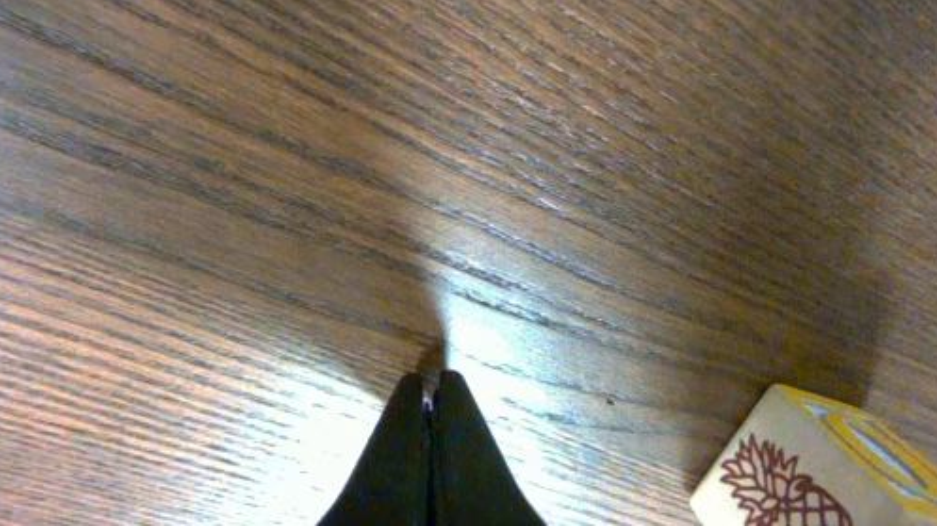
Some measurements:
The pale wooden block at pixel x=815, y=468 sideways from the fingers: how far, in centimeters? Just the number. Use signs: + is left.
-6.6
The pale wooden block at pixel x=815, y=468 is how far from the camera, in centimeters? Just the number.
10.5
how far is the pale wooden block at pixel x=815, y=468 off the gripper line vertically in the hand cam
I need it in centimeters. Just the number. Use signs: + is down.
1.8
